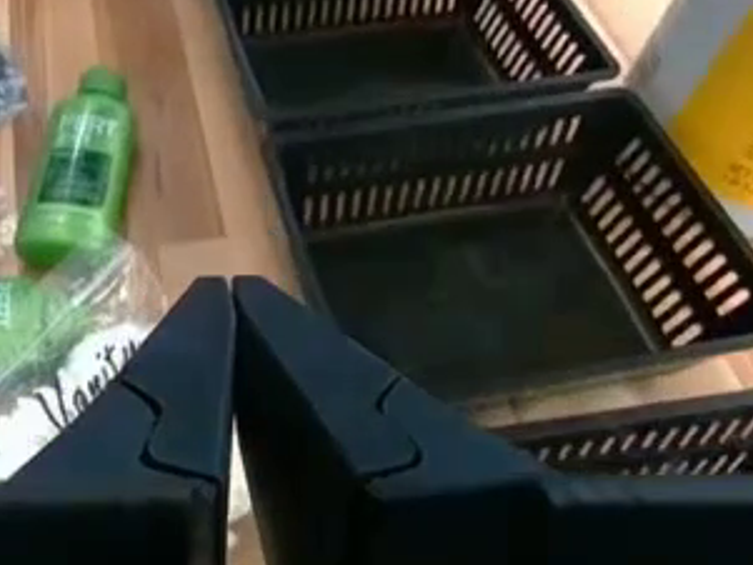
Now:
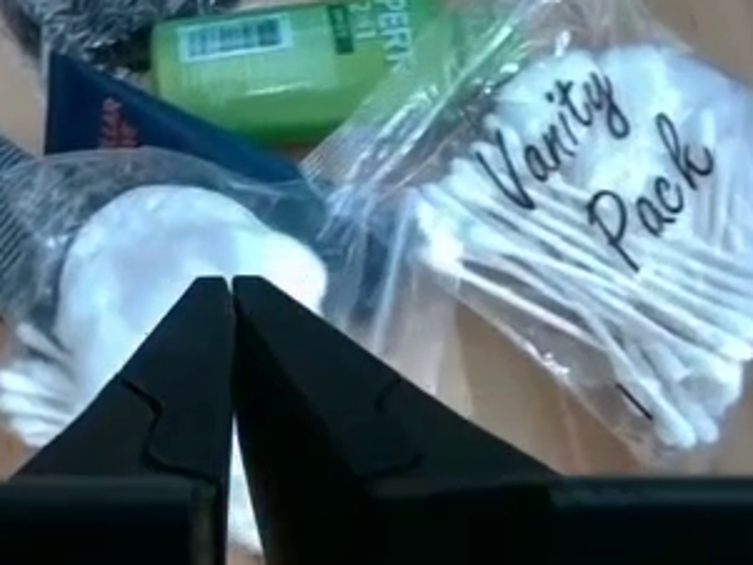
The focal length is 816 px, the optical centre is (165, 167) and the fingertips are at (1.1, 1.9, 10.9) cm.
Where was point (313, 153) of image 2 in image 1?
out of view
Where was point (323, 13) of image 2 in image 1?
out of view
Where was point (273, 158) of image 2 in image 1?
out of view
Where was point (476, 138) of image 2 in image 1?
[42, 384]
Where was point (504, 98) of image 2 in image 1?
[68, 356]
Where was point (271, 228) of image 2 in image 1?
out of view
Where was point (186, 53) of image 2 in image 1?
out of view
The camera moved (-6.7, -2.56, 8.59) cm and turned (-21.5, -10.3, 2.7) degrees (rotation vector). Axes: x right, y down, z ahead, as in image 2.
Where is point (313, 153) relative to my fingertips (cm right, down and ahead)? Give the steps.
Match in image 1: out of view, so can't triangulate
Depth by eye ≈ 19.9 cm
Right of the camera = (x - centre x) · depth / focal length = (313 - 165) · 19.9 / 816 = 3.6 cm
Down from the camera = (y - centre y) · depth / focal length = (153 - 167) · 19.9 / 816 = -0.3 cm
From the fingertips = (right, down, depth) - fingertips = (3.6, -0.3, 19.9) - (1.1, 1.9, 10.9) = (2.5, -2.2, 9.0) cm
Would the fingertips close on that exact spot? no
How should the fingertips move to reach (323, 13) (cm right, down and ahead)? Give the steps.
Match in image 1: out of view, so can't triangulate
Depth by eye ≈ 22.0 cm
Right of the camera = (x - centre x) · depth / focal length = (323 - 165) · 22.0 / 816 = 4.3 cm
Down from the camera = (y - centre y) · depth / focal length = (13 - 167) · 22.0 / 816 = -4.2 cm
From the fingertips = (right, down, depth) - fingertips = (4.3, -4.2, 22.0) - (1.1, 1.9, 10.9) = (3.2, -6.1, 11.1) cm
Would the fingertips close on that exact spot? no
